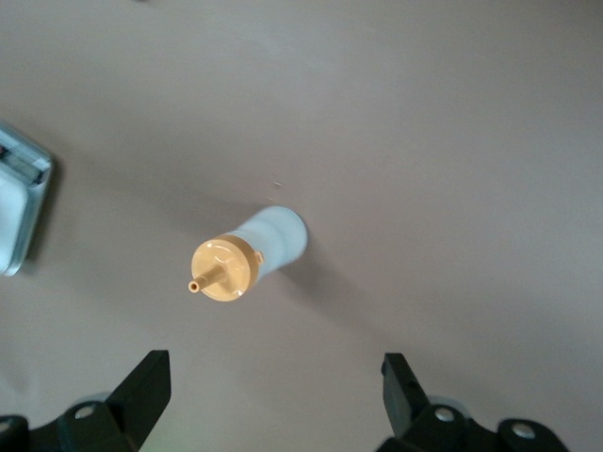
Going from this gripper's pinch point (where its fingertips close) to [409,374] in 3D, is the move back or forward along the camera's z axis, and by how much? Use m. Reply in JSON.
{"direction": "back", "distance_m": 0.035}

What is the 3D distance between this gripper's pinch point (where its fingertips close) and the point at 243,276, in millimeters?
134

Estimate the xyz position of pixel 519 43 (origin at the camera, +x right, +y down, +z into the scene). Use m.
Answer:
(0.207, -0.176, 0.346)

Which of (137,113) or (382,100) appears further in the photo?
(137,113)

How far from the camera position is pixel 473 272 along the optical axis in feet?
1.283

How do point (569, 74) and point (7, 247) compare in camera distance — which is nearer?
point (569, 74)

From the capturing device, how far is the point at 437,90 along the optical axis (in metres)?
0.372

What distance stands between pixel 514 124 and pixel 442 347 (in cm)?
25.0

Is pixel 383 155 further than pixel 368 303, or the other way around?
pixel 368 303

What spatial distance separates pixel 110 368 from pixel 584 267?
0.638m

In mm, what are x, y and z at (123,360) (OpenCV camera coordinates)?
(-273, 201, 548)

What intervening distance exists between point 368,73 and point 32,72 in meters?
0.470

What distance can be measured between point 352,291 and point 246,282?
177 mm

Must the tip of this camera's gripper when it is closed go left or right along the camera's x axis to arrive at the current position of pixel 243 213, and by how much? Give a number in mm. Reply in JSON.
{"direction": "left", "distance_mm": 64}

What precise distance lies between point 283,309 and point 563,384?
319 millimetres

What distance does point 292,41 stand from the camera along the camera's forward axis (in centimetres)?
40.4

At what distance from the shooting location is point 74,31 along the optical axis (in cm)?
47.9

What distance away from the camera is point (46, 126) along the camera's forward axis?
1.696 feet

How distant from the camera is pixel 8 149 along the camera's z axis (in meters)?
0.516

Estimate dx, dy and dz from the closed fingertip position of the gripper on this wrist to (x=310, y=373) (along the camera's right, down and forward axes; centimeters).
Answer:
(1.9, 12.7, 30.1)

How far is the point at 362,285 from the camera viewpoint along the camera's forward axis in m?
0.427

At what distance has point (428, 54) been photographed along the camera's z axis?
36.9 centimetres

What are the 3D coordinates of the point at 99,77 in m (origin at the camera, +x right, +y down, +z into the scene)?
(-0.272, -0.199, 0.480)

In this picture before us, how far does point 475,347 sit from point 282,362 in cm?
23.4

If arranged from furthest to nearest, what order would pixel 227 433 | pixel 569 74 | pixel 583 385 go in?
pixel 227 433 → pixel 583 385 → pixel 569 74

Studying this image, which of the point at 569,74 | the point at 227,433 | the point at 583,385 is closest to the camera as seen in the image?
the point at 569,74

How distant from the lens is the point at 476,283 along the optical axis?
0.392 meters
